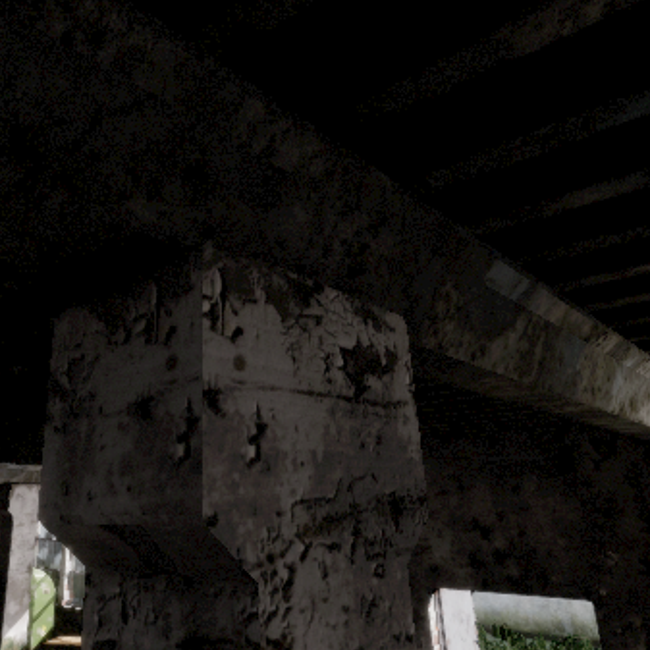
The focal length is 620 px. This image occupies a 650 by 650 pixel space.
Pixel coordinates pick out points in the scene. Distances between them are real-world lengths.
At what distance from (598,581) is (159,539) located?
9594 mm

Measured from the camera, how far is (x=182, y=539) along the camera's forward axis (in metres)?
1.15

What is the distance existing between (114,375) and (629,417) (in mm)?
4017

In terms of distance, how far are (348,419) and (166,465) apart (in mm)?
503

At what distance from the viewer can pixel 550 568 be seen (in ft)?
32.0

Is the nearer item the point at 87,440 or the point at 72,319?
the point at 87,440

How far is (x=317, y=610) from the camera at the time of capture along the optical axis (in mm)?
1278

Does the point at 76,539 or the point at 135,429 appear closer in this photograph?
the point at 135,429

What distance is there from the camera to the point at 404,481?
1.67 meters

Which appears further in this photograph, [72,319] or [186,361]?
[72,319]

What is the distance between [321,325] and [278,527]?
1.59 ft

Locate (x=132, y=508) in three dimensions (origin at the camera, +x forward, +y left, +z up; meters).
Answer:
(1.18, 0.38, -0.36)

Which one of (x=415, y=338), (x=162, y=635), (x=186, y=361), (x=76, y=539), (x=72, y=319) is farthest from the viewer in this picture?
(x=415, y=338)

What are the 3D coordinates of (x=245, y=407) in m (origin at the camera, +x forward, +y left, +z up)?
(1.22, 0.16, -0.16)

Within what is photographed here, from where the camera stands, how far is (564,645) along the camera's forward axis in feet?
58.6

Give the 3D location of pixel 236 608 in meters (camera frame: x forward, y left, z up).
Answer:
(1.17, 0.17, -0.52)

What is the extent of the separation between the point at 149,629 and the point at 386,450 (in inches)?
27.2

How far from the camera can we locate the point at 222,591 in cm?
120

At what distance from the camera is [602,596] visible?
9.36m

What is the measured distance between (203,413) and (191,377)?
0.08 m

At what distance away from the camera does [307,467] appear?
4.42 feet

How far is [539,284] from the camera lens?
112 inches

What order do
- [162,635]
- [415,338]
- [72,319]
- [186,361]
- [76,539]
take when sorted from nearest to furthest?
[186,361] < [162,635] < [76,539] < [72,319] < [415,338]
